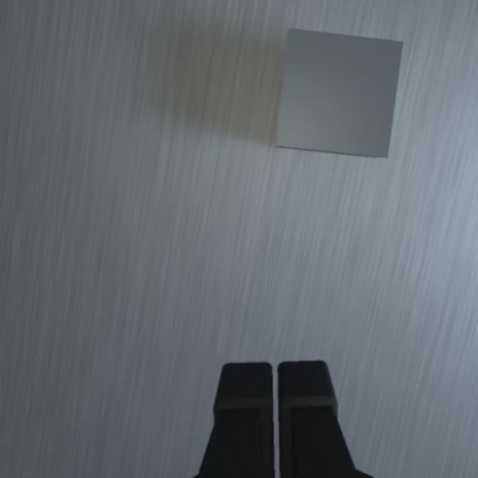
gripper lateral delta to the cube (centimetres): right by 1.8
distance, fingertips to the spot at pixel (72, 325) (centimetres): 11.1
fingers to the cube forward along the tool axis (centimetres): 5.0
the cube vertical alignment error from the gripper's centerline, hand camera (centimetres): up by 7.0
